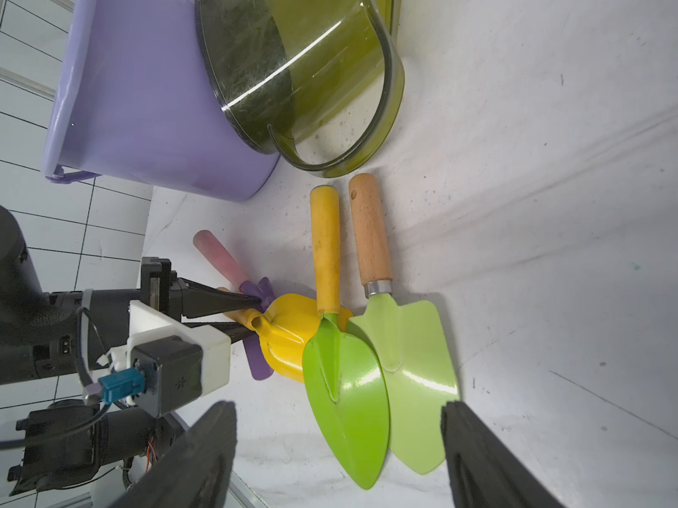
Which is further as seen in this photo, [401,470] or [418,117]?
[418,117]

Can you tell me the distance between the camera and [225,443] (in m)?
0.086

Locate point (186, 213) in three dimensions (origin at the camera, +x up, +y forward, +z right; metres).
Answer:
(0.066, 0.492, -0.264)

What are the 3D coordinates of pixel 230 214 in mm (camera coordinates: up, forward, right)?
(50, 387, -147)

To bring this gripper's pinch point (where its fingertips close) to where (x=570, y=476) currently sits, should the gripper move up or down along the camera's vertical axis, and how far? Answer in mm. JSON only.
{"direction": "down", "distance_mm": 44}

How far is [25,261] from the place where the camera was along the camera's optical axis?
0.176 m

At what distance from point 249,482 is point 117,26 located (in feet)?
1.196

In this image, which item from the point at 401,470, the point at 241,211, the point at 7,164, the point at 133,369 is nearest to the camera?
the point at 133,369

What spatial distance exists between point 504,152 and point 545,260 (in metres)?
0.063

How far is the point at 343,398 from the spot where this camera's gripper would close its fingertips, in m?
0.113

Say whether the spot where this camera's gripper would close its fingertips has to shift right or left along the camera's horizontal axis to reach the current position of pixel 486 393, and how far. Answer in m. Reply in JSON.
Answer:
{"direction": "right", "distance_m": 0.081}

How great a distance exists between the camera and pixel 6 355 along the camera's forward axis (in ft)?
0.665

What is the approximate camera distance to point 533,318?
14.8 cm

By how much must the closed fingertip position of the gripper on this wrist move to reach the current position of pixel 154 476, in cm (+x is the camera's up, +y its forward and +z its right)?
(0.4, -3.1, -4.2)

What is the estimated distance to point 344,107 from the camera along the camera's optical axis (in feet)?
0.876

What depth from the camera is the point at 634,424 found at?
0.119 m

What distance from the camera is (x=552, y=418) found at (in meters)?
0.137

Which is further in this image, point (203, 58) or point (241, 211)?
point (241, 211)

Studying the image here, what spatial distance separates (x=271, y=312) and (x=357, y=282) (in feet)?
0.270

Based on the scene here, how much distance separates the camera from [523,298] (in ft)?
0.499

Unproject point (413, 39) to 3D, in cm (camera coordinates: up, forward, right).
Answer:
(15.8, 22.4, 5.9)

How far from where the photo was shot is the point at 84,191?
2.006 feet

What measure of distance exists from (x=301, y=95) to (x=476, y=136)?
13.4cm

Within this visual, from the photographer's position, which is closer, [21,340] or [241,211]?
[21,340]

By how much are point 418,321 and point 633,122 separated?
0.139 meters

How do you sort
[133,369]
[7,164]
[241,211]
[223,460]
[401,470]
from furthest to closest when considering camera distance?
[7,164], [241,211], [401,470], [133,369], [223,460]

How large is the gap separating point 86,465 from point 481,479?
502 mm
